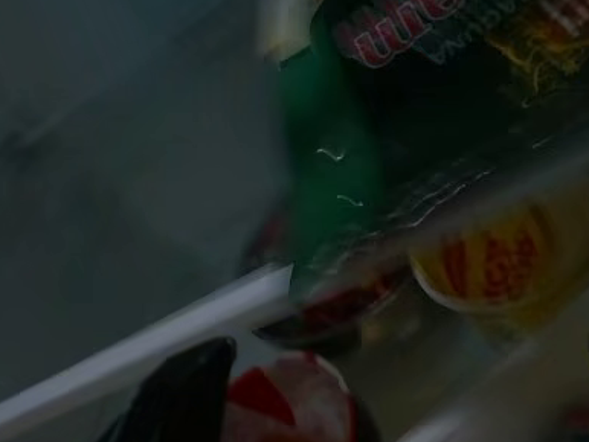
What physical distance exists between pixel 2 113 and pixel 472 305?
357 mm

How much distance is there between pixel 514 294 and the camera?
25.0 centimetres

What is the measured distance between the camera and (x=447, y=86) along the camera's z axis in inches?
5.10

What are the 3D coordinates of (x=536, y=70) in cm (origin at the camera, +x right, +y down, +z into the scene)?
(4.9, -3.1, 12.2)

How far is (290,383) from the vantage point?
35.1 centimetres

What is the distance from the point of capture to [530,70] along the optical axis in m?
0.123

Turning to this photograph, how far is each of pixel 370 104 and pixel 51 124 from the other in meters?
0.372

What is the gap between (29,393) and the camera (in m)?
0.196

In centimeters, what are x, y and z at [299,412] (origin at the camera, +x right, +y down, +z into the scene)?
(0.3, 10.8, 34.7)

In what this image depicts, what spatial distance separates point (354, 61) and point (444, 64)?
2.2cm

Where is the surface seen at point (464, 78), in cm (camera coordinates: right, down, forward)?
(3.6, -3.0, 12.8)

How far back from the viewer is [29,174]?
0.460 meters

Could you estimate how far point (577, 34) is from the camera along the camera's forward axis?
0.118m

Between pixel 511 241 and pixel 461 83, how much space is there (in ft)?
0.470

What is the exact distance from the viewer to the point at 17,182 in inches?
17.86

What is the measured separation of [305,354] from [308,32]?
0.224 m

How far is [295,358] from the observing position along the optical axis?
1.144ft
